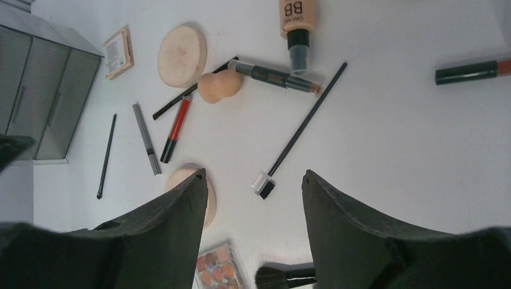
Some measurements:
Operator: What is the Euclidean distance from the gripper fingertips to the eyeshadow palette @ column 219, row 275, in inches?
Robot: About 9.7 in straight-line.
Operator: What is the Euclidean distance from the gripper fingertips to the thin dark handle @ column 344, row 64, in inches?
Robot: About 6.9 in straight-line.
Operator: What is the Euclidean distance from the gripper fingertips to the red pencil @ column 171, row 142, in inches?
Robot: About 10.4 in straight-line.
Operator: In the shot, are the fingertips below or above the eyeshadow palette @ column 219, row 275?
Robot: In the shot, the fingertips are above the eyeshadow palette @ column 219, row 275.
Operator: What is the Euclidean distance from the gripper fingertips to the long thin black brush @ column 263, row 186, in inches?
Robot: About 6.4 in straight-line.
